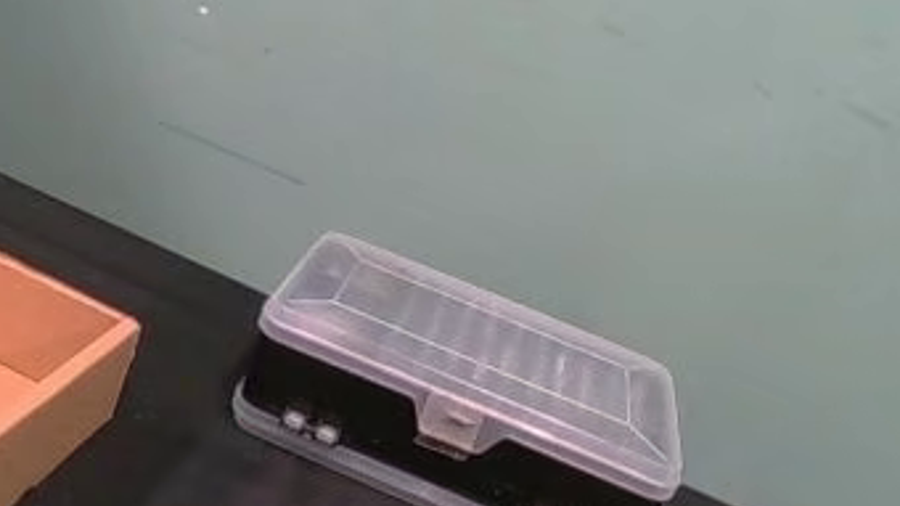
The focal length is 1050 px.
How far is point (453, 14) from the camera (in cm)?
66.6
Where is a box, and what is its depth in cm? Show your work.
Pixel: (469, 404)
Endpoints: (261, 321), (672, 489)
Apparent size = sqrt((672 - 261)^2 + (489 - 321)^2) = 444 px
Physical size ≈ 15.2 cm
Depth = focal length * physical size / apparent size = 1050 * 15.2 / 444 = 35.9 cm
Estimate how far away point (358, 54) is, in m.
0.697
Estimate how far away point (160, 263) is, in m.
0.469
